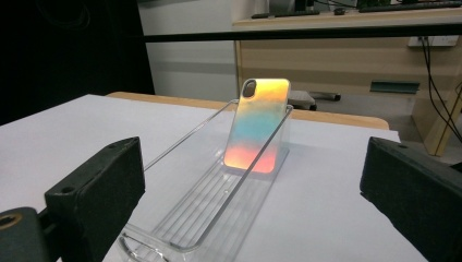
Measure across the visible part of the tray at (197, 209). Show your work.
Real span ≈ 11.8 cm
Opposite edges: (157, 158), (258, 209)
Span in the image = √((258 − 157)² + (209 − 158)²) = 113 px
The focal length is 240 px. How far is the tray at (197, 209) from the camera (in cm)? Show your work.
Distance from the camera = focal length × real span ÷ span in the image = 240 × 11.8 ÷ 113 = 25.1 cm
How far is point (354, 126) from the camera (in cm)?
46.2
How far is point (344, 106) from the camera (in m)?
1.968
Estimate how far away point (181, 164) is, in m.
0.279
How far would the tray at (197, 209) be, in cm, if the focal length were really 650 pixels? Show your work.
Distance from the camera = focal length × real span ÷ span in the image = 650 × 11.8 ÷ 113 = 67.9 cm
